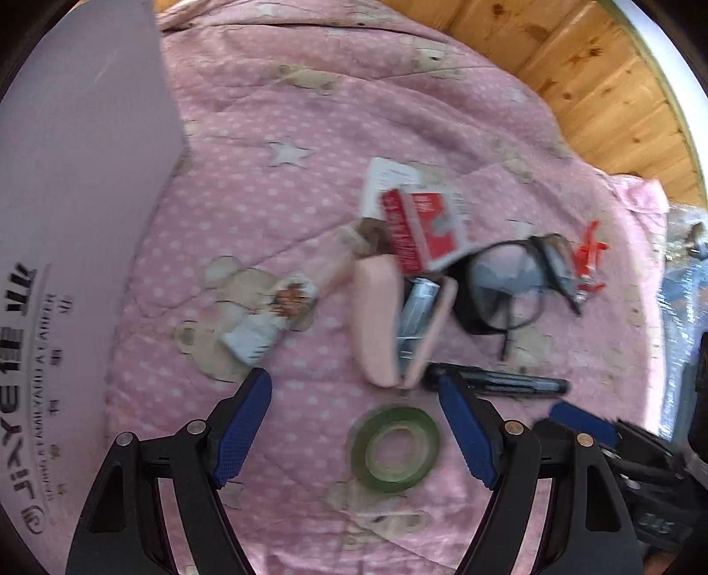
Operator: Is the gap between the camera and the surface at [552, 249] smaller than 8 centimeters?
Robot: no
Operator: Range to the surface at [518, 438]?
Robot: 6.5 centimeters
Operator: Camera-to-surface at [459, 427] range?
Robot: 9.0 centimeters
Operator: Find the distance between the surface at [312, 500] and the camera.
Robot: 10.8 centimeters
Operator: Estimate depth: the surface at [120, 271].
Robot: 9.6 centimeters
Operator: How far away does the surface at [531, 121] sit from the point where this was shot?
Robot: 18.8 centimeters
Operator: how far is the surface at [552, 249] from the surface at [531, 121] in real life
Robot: 15.1 centimeters
